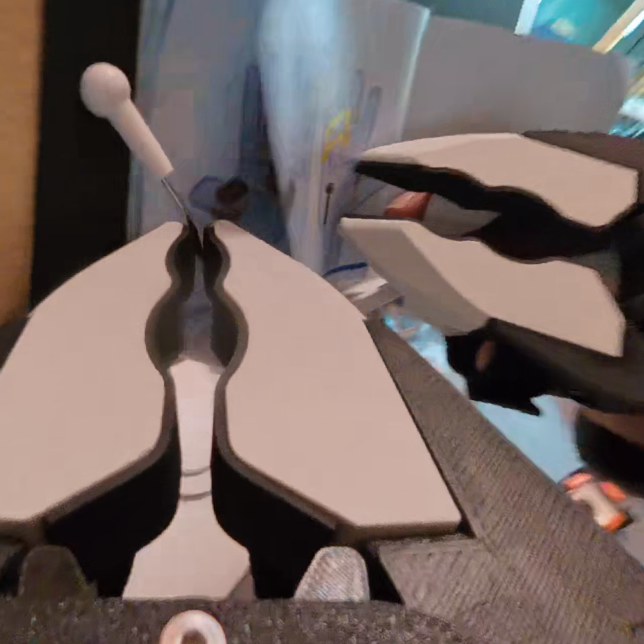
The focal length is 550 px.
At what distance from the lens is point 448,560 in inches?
2.67

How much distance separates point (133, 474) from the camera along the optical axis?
0.07m

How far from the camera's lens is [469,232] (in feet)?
0.81

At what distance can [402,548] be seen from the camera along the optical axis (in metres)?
0.07

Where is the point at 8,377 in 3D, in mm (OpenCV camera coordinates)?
(-47, 8, 75)

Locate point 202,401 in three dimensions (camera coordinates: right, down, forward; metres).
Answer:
(-0.084, 0.053, 0.368)

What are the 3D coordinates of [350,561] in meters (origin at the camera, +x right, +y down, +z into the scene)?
(0.002, 0.026, 0.064)

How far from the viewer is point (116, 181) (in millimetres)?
121

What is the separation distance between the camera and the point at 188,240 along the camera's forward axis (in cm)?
11.7

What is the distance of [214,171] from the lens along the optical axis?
0.14m

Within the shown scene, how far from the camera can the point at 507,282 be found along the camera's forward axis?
0.634 ft

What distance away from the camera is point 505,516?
0.07 metres
